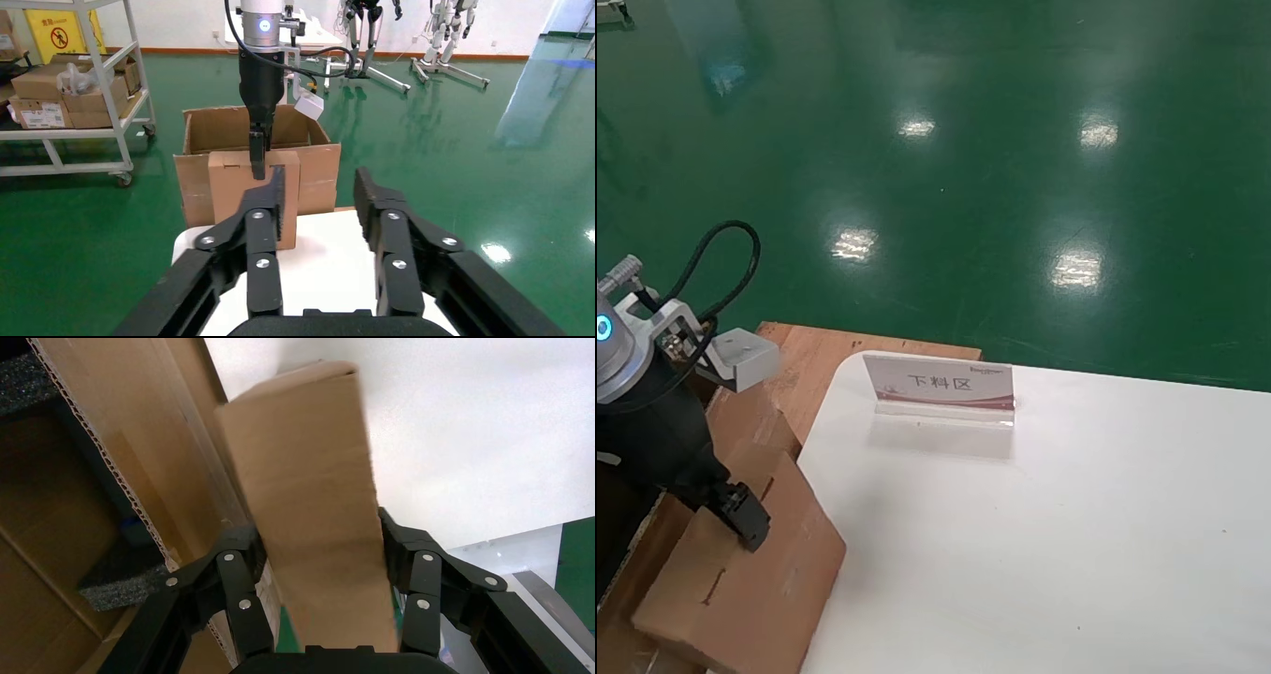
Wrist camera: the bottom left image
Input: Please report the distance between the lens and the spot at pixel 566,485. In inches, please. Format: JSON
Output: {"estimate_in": 15.2}
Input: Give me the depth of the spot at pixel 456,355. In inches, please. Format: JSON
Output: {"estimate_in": 12.2}
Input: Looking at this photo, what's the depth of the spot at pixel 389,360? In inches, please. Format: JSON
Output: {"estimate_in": 12.3}
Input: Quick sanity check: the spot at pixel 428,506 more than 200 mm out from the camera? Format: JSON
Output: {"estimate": true}
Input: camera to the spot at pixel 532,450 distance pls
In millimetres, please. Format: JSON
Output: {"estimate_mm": 362}
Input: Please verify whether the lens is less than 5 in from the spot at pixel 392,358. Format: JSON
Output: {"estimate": false}
